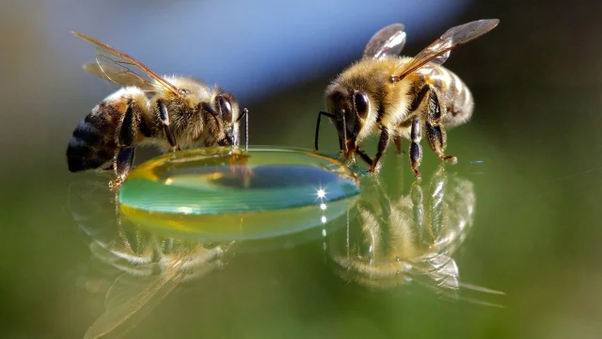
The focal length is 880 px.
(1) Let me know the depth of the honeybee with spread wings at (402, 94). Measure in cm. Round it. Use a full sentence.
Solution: The distance between the lens and the honeybee with spread wings at (402, 94) is 7cm.
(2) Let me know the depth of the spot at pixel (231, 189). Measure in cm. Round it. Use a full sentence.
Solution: The distance between the lens and the spot at pixel (231, 189) is 5cm.
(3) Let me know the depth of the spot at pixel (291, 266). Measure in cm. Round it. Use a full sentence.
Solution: The distance between the lens and the spot at pixel (291, 266) is 5cm.
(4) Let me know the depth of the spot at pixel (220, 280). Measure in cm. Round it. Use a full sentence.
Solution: The distance between the lens and the spot at pixel (220, 280) is 4cm.
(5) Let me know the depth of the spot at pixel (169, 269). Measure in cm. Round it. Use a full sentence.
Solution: The distance between the lens and the spot at pixel (169, 269) is 5cm.
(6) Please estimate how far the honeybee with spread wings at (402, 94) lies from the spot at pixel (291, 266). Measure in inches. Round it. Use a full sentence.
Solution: The distance of the honeybee with spread wings at (402, 94) from the spot at pixel (291, 266) is about 1in.
